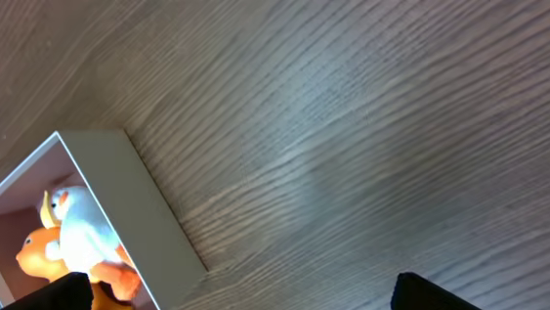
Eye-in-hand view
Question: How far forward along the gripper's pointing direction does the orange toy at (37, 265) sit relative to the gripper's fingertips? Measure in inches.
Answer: 8.2in

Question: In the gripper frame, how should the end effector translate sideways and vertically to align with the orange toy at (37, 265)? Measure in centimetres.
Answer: 22.8cm to the left, 17.0cm down

